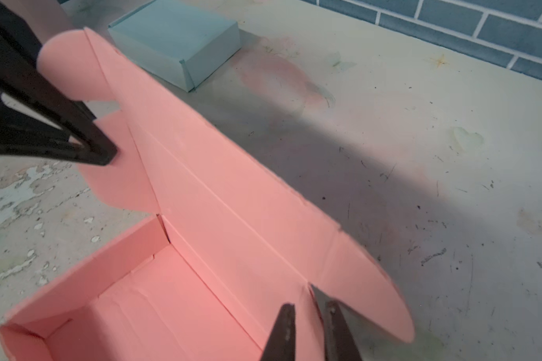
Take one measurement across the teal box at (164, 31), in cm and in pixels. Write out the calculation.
True span ≈ 16.1 cm
Edges: (128, 13), (223, 62)
Span in the image = √((223 - 128)² + (62 - 13)²) = 107 px
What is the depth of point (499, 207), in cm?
26.7
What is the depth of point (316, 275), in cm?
10.1
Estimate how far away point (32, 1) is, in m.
0.363
